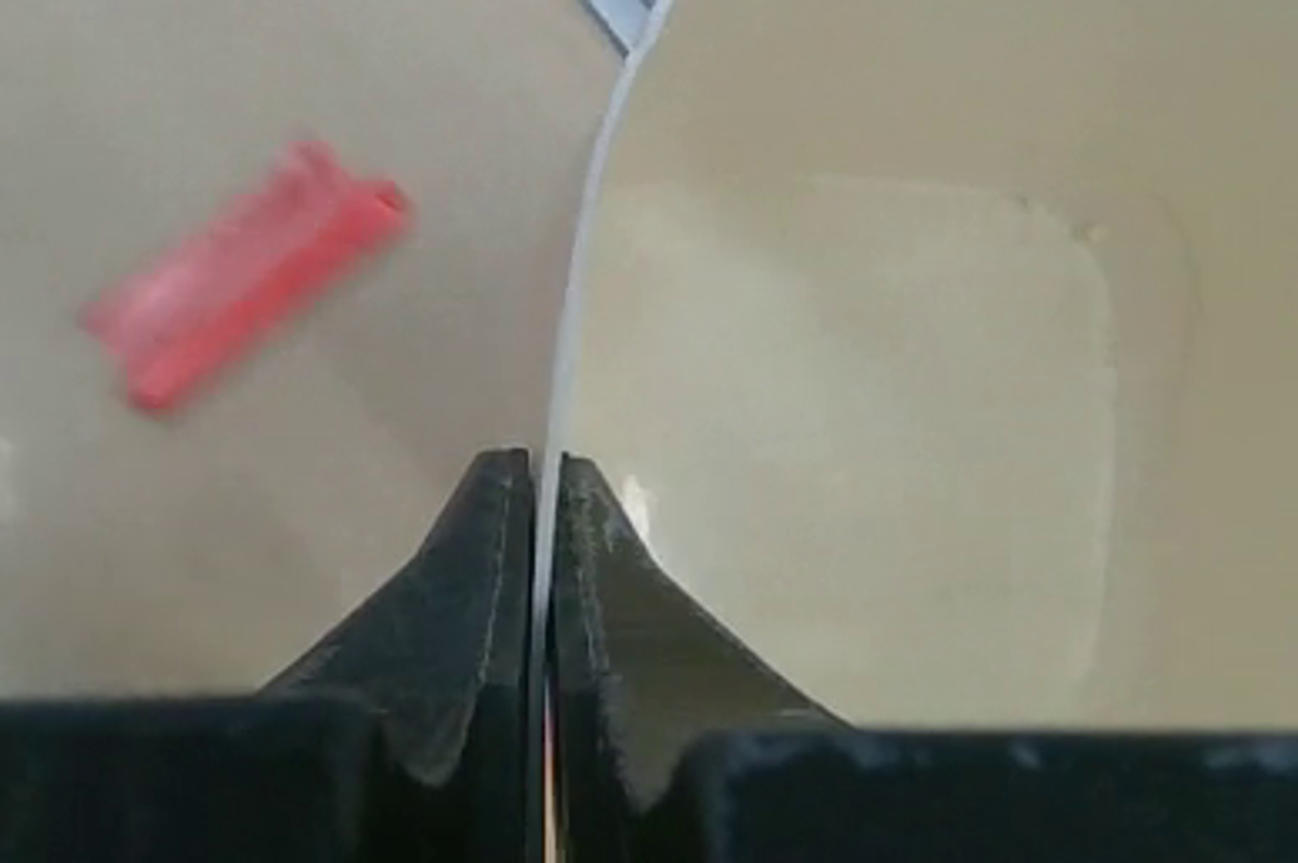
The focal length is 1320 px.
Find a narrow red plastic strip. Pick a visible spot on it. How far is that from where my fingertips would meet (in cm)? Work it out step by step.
Where the fingertips would meet: at (542, 480), depth ≈ 14.9 cm
Narrow red plastic strip: at (199, 309), depth ≈ 47.8 cm
Ahead = object depth − fingertip depth = 47.8 − 14.9 = 32.9 cm
Right of the fingertips ≈ -12.8 cm
Down from the fingertips ≈ -2.2 cm
Distance = √(ahead² + right² + down²) = √(32.9² + (-12.8)² + (-2.2)²) = 35.4 cm
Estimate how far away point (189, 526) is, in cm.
46.8
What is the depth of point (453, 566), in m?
0.106
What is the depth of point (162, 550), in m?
0.463
